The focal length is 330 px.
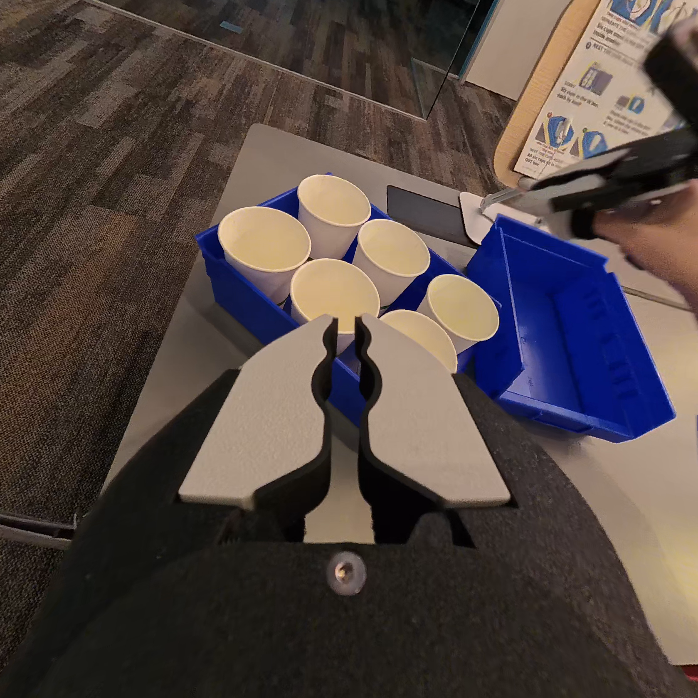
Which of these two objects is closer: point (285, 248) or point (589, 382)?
point (285, 248)

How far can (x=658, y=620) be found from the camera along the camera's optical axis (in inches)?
14.81

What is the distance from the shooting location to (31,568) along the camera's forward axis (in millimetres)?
759

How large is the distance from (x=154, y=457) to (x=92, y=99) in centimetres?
229.5

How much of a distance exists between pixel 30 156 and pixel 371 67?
273.2cm

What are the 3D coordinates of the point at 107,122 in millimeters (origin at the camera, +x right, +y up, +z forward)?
(-1126, 1068, 1536)

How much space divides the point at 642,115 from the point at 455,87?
11.779ft

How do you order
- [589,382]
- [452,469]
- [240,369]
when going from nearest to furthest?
[452,469] → [240,369] → [589,382]

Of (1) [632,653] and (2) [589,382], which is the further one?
(2) [589,382]

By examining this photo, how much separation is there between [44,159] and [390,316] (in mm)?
1758

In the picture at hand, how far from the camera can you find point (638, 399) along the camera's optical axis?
1.436ft

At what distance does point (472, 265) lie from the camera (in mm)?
563

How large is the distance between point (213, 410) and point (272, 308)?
0.236 m

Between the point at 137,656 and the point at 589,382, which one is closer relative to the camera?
the point at 137,656

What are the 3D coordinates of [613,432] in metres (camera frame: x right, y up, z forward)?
(0.338, -0.105, 0.428)

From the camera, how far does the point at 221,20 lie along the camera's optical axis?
246.7cm

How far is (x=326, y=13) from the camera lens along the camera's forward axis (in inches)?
127.69

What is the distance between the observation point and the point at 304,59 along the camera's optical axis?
100.21 inches

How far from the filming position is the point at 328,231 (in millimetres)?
382

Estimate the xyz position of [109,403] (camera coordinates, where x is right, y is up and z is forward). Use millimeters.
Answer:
(-678, -151, 960)

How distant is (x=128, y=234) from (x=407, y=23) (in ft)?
15.146

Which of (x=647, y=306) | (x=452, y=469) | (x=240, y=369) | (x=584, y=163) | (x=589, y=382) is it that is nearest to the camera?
(x=452, y=469)

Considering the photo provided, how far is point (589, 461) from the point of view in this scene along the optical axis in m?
0.456
